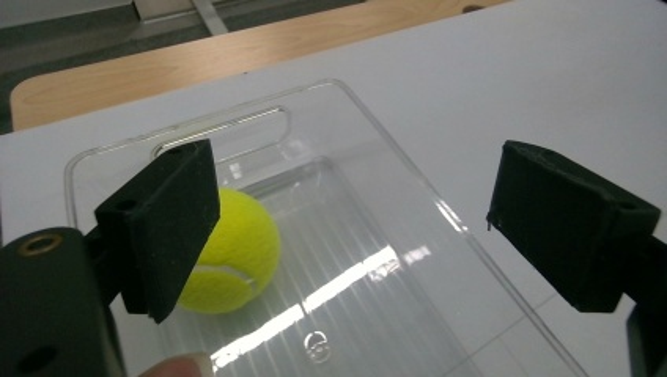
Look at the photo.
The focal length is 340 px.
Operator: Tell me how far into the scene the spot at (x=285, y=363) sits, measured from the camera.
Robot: 18.7 cm
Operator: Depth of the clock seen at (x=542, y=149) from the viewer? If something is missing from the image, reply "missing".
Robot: missing
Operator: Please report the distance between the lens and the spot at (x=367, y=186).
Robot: 26.1 cm
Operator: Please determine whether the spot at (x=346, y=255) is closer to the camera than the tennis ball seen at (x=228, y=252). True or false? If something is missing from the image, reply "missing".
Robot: false
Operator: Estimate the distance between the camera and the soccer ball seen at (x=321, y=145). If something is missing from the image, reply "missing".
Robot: missing
